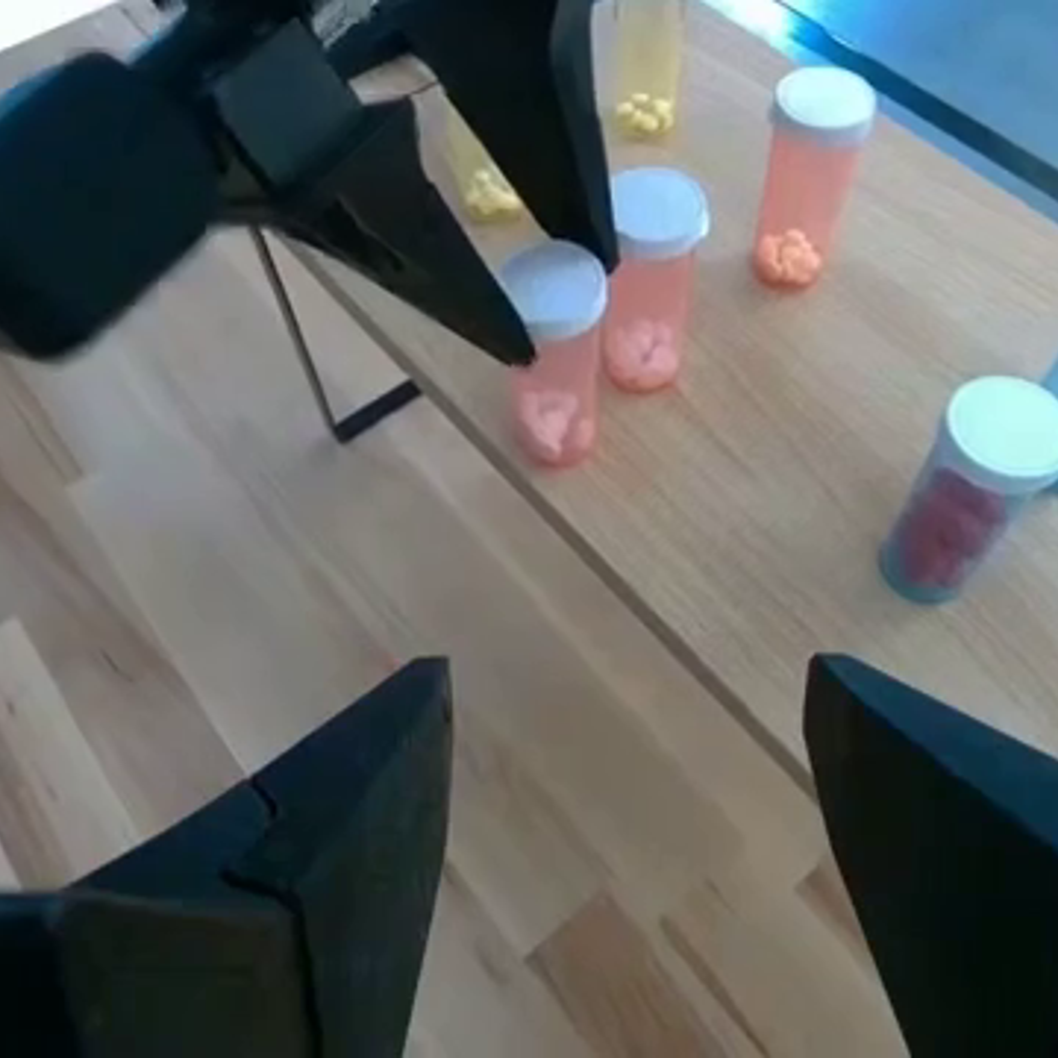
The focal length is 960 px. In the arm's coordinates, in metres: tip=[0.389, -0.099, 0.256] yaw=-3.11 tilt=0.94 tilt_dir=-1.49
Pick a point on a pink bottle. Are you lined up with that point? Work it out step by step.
Pink bottle: at (553, 398)
Going straight down, the gripper lands at: (632, 994)
Gap right in the image ~ -0.016 m
Gap up in the image ~ 0.120 m
Image right, in the arm's axes = (cos(yaw), sin(yaw)) = (cos(-3.11), sin(-3.11)) = (-1.000, -0.032)
Image up, in the arm's axes = (-sin(yaw), cos(yaw)) = (0.032, -1.000)
Move = gap right * image right + gap up * image up = -0.016 * (-1.000, -0.032) + 0.120 * (0.032, -1.000) = (0.020, -0.119) m
New position = tip + move = (0.389, -0.099) + (0.020, -0.119) = (0.409, -0.218) m
Length of the move = sqrt(0.020**2 + (-0.119)**2) = 0.121 m
Lined up (within 0.02 m)? 0.121 >= 0.02, so no
